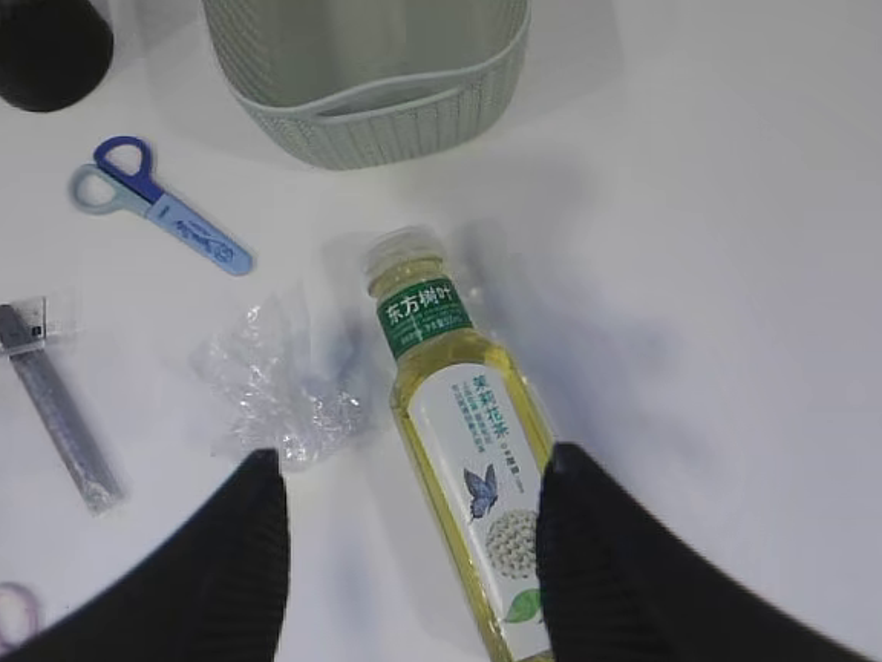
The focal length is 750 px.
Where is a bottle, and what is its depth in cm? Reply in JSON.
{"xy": [466, 448], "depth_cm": 31.6}
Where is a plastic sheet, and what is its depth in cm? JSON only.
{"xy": [267, 386], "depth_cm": 39.7}
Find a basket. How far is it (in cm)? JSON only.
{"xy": [368, 63], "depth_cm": 44.2}
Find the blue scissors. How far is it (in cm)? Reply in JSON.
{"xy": [160, 207], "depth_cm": 42.7}
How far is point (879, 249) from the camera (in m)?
0.383
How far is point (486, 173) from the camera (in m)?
0.419
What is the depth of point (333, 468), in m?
0.382
